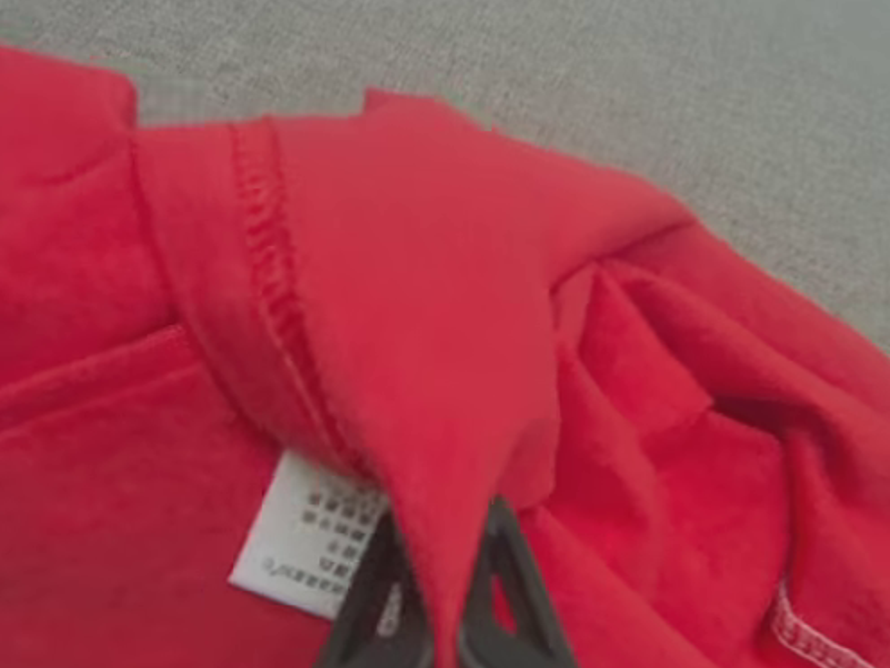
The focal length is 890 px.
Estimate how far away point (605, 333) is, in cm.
14.8
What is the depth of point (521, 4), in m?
0.245
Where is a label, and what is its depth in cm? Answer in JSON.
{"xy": [318, 512], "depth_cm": 11.0}
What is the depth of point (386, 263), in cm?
10.5
